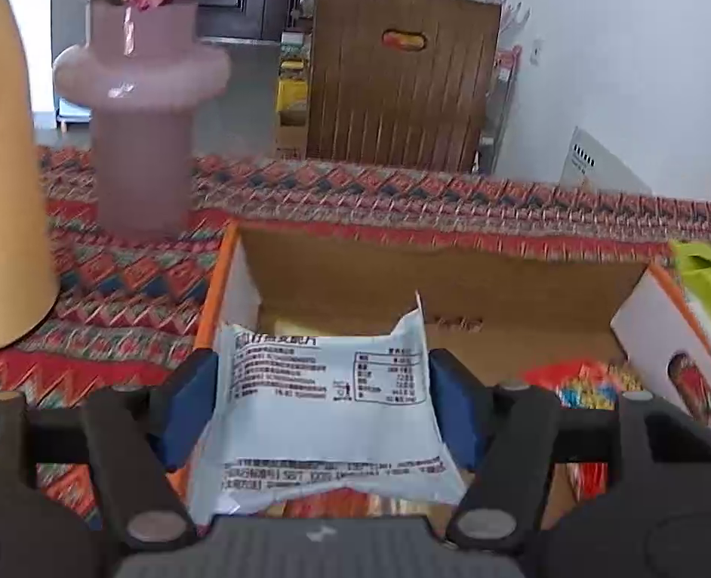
**Question:** Check the photo: how much farther is the surface at 498,92 than the surface at 562,90? Use millimetres.
**Answer:** 410 millimeters.

**Question:** What is the Euclidean distance between the surface at 336,107 and the surface at 498,92? Use millimetres.
**Answer:** 1131 millimeters.

**Question:** Identify whichever of the surface at 623,327 and the surface at 611,222 lies farther from the camera.
**Answer:** The surface at 611,222.

